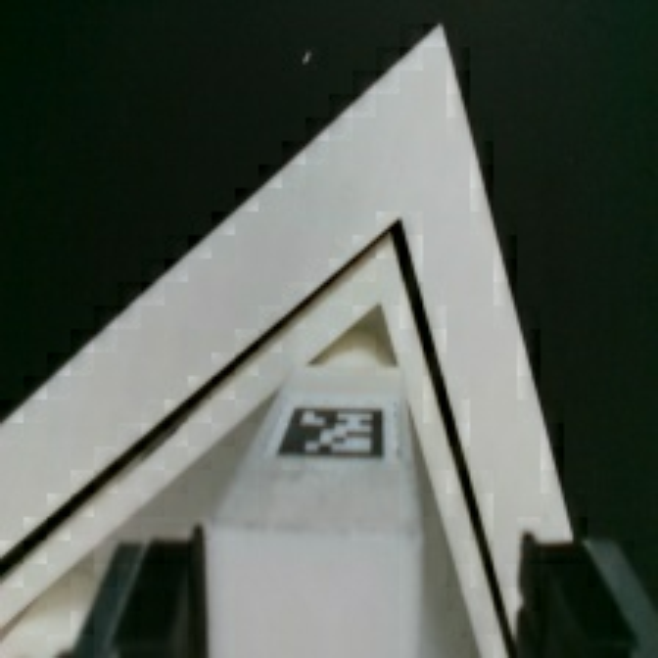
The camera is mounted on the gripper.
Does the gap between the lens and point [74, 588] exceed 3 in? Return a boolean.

true

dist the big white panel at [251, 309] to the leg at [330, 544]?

~2.6 in

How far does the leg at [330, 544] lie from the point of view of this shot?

~2.4 in

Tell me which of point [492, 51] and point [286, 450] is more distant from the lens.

point [492, 51]

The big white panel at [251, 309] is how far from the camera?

~4.7 in

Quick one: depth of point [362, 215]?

~4.5 in

